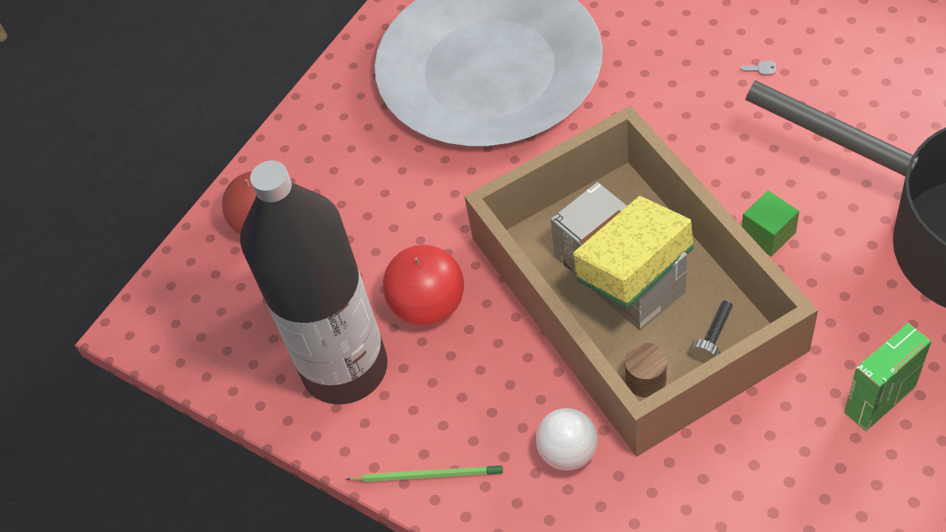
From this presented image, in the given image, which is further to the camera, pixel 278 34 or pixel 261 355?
pixel 278 34

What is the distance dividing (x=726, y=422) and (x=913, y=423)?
0.169 m

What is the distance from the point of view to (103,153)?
8.222ft

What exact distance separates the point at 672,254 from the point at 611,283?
69mm

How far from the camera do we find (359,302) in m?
1.182

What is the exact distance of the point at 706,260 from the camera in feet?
4.340

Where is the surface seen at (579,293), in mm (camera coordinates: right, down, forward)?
(106, 28, 1318)

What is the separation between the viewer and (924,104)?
1.404 m

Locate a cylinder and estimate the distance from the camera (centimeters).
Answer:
(645, 369), 122.1 centimeters

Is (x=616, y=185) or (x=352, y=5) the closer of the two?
(x=616, y=185)

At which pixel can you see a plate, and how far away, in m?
(488,67), 1.498 m

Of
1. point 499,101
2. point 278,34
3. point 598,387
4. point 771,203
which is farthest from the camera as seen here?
point 278,34

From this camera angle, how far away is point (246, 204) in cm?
135.3

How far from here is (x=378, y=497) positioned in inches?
48.15

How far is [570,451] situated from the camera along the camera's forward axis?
1176mm

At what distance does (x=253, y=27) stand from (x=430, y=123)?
4.285 feet

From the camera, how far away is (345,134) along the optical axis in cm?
147.1

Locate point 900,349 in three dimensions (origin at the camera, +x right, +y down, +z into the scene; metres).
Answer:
(0.374, 0.073, 1.150)

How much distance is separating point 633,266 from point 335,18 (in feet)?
5.167
